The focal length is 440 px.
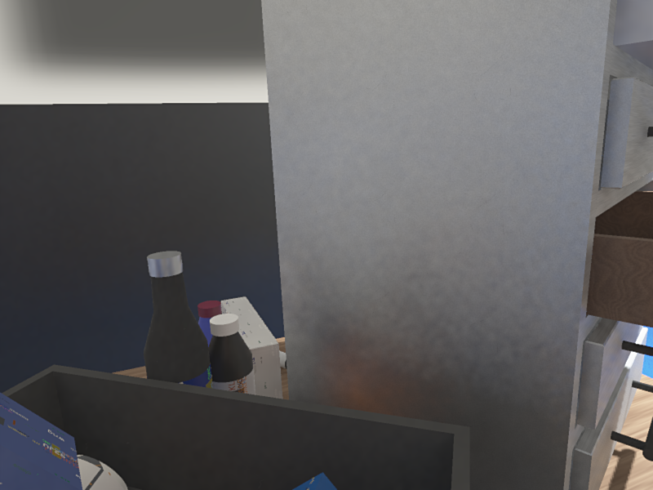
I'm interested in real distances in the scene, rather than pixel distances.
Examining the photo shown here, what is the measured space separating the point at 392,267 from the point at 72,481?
27.1 centimetres

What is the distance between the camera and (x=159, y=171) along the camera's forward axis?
2.744ft

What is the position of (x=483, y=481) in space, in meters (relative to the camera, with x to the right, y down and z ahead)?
(0.133, 0.200, 0.369)

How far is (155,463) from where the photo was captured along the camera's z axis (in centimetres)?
41.4

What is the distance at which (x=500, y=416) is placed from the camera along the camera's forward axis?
34.7 centimetres

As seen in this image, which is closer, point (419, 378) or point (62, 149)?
point (419, 378)

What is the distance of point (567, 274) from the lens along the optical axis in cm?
29.3

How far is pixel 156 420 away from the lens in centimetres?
40.1

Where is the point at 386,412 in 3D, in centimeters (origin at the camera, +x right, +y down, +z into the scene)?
(5.9, 16.4, 42.9)

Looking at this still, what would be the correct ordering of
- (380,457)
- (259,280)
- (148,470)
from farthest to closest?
(259,280)
(148,470)
(380,457)

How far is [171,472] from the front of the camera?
41.0 cm

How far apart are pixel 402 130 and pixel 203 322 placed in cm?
36.4

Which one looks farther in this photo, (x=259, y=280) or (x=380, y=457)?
(x=259, y=280)

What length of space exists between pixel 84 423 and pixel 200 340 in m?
0.145

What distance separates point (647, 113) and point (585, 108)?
103mm

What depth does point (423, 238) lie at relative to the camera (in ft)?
1.189

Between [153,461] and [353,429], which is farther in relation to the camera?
[153,461]

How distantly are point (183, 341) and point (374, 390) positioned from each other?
0.191m

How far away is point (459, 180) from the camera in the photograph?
33.1 cm

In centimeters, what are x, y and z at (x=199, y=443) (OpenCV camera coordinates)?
(-11.4, 17.8, 39.1)

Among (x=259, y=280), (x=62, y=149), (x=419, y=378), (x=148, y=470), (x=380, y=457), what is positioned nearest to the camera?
(x=380, y=457)

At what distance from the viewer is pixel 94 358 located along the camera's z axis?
858 millimetres

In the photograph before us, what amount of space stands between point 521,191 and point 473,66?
0.308 feet
